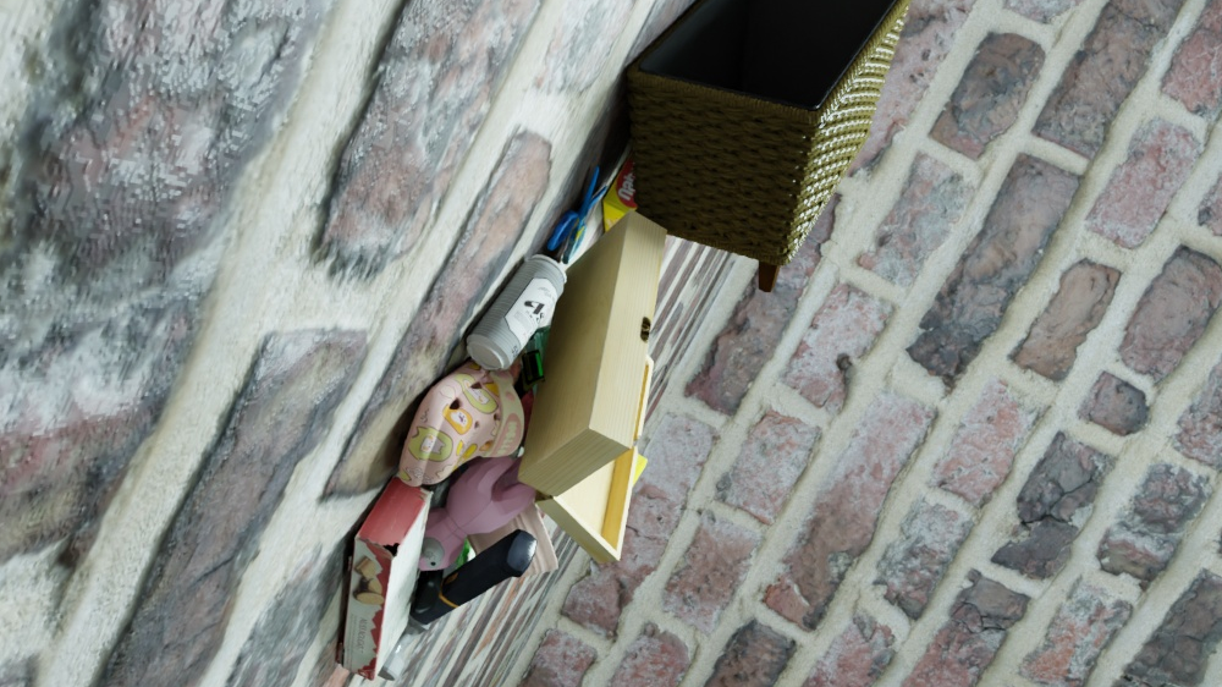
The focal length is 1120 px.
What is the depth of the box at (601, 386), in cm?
107.2
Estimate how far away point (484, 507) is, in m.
1.081
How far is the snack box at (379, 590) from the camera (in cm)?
104.4
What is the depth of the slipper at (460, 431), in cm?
97.3
